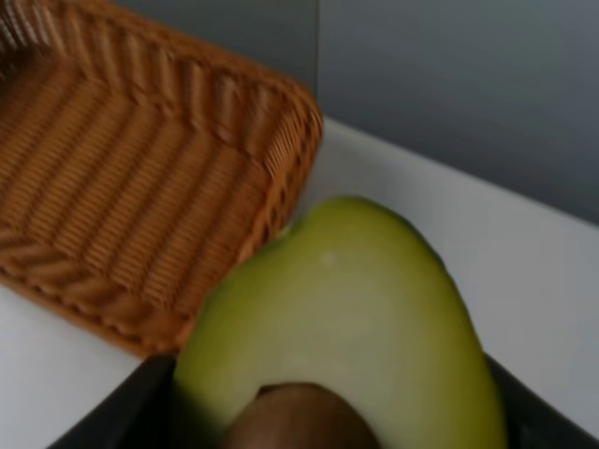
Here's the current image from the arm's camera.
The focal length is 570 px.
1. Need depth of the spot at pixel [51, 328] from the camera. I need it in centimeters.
39.6 cm or so.
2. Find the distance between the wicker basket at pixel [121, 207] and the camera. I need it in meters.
About 0.417 m.
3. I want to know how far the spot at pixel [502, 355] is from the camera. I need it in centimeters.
It's roughly 39.2 cm from the lens.
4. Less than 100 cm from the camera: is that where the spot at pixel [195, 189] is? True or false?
True
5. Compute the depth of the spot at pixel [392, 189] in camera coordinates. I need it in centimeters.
The spot at pixel [392, 189] sits about 42.8 cm away.
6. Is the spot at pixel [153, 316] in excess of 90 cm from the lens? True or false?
False
